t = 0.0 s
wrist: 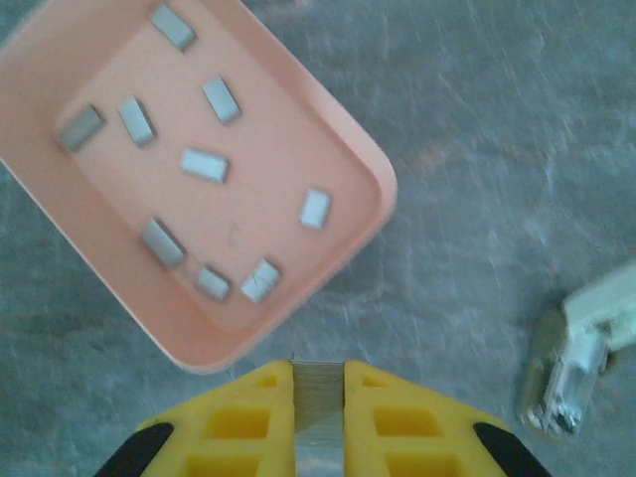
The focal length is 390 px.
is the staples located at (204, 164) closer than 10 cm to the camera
Nope.
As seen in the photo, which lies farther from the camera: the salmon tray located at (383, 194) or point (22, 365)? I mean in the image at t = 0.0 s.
Point (22, 365).
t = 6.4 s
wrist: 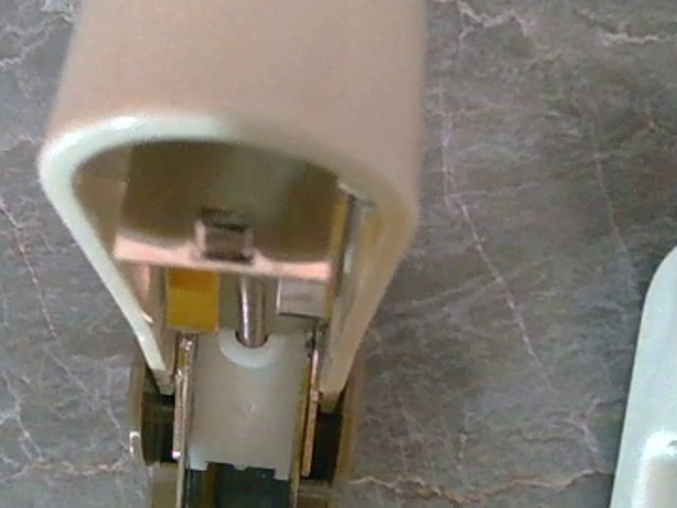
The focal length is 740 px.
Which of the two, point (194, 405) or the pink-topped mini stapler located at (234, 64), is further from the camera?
Point (194, 405).
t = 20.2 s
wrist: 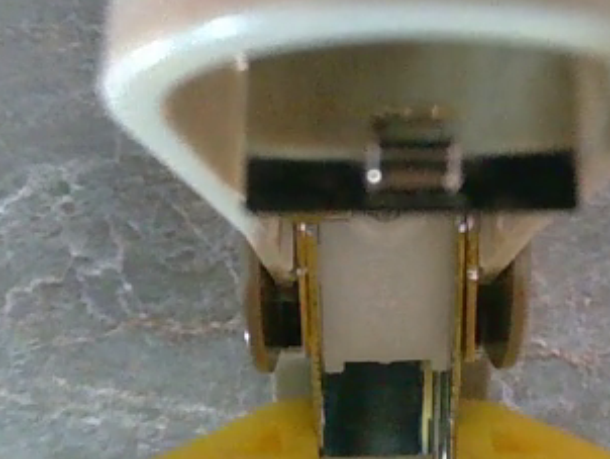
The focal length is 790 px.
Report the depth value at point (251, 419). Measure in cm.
8.8 cm.
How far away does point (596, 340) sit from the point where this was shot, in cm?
12.0 cm.
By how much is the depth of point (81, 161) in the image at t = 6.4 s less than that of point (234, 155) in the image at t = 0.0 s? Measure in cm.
17.0 cm.
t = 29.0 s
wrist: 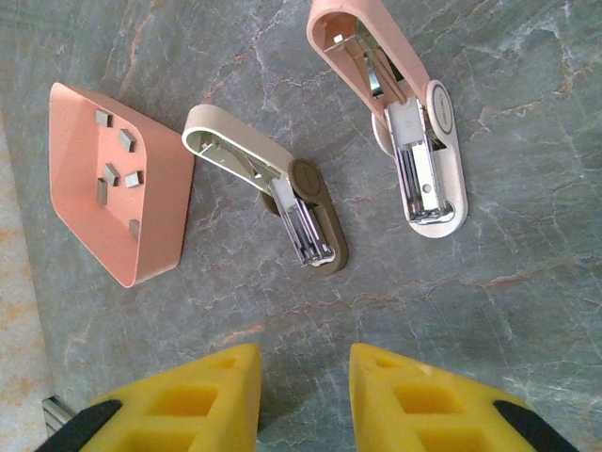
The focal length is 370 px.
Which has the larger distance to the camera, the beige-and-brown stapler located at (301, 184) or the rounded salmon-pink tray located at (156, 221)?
The rounded salmon-pink tray.
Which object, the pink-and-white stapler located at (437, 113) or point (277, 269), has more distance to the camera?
Point (277, 269).
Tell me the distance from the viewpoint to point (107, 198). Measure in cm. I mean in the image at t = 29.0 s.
38.9 cm.
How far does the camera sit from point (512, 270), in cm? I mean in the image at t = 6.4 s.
10.9 cm.
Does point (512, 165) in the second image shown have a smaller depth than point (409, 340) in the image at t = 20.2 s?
Nope.
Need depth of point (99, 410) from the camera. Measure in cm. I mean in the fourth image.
6.1 cm.
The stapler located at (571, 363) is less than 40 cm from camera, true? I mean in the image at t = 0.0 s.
Yep.
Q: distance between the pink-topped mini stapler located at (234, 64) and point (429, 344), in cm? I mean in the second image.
7.8 cm.
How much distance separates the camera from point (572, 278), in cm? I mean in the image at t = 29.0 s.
14.2 cm.
